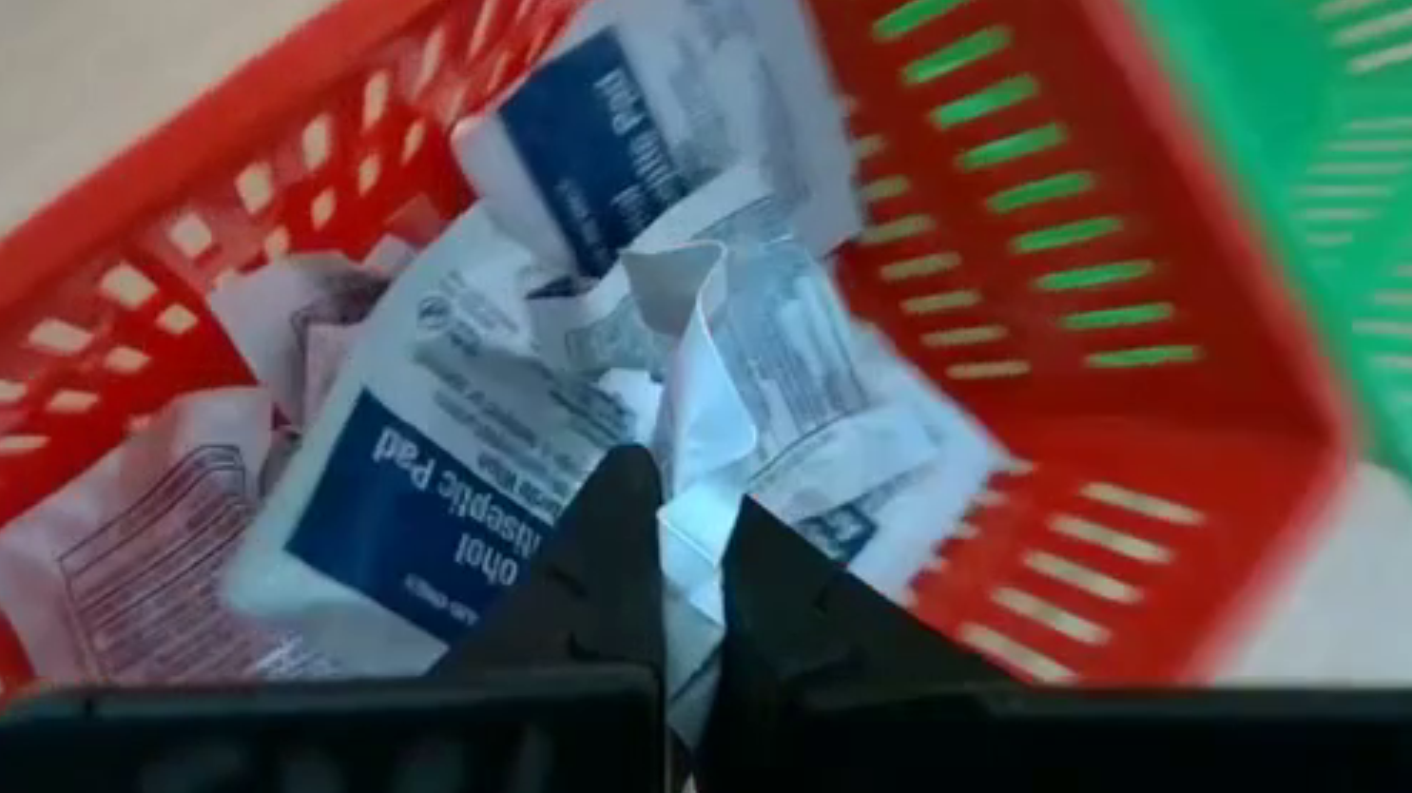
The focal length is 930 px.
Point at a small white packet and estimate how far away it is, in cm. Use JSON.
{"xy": [457, 437], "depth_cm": 10.4}
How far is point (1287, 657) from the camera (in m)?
0.195
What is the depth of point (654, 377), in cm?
11.3
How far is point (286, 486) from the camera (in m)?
0.096
